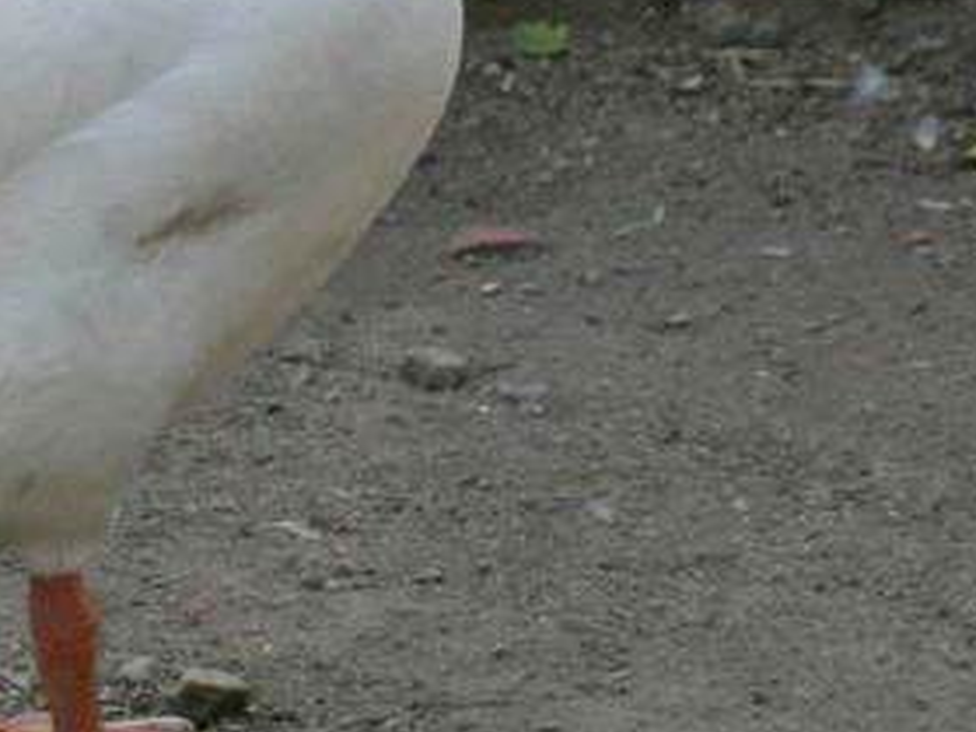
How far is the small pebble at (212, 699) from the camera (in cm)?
480.1
